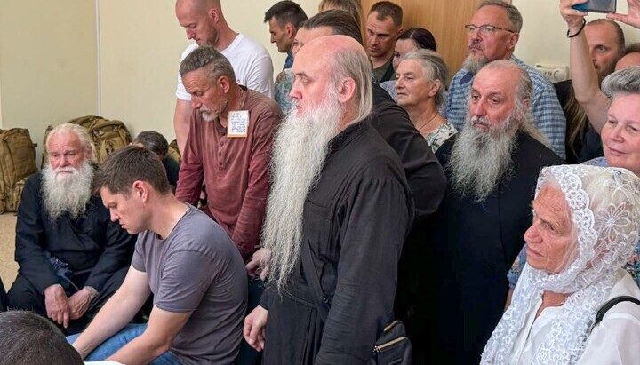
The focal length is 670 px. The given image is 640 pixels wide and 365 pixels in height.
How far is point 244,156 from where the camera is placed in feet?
9.80

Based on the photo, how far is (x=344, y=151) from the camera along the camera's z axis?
197cm

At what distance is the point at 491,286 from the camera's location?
7.81 ft

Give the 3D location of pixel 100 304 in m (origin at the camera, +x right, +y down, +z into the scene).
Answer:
(-1.10, 0.61, 3.38)

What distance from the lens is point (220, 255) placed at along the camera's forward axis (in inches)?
96.1

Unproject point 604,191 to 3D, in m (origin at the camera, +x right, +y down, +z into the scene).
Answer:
(0.69, 0.02, 1.62)

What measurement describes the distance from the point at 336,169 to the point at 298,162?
0.49 feet

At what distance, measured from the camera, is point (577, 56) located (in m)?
2.61

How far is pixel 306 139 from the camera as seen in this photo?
2.03 m

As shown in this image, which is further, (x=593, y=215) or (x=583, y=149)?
(x=583, y=149)

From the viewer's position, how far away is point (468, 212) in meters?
2.43

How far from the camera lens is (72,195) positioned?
3.45 m

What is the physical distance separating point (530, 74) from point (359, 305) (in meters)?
1.66

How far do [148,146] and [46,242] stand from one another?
920mm

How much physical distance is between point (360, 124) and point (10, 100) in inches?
237

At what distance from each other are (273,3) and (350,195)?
4159 mm

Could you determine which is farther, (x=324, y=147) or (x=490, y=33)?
(x=490, y=33)

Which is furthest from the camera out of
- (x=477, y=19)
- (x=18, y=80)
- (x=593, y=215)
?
(x=18, y=80)

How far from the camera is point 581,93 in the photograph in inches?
104

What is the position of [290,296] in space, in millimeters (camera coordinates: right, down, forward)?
(-92, 353, 2084)

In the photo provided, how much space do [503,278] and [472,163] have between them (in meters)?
0.43

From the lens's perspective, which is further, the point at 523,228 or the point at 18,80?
the point at 18,80

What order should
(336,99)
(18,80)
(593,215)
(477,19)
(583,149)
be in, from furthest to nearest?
(18,80), (477,19), (583,149), (336,99), (593,215)
